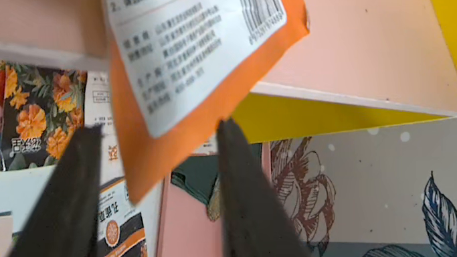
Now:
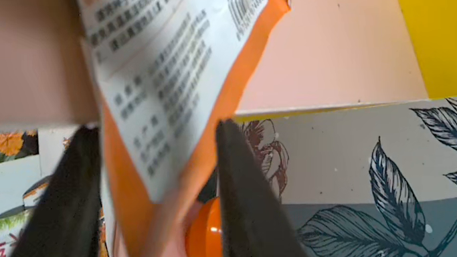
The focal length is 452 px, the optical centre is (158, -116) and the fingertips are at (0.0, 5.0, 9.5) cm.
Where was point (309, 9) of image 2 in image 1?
[332, 15]
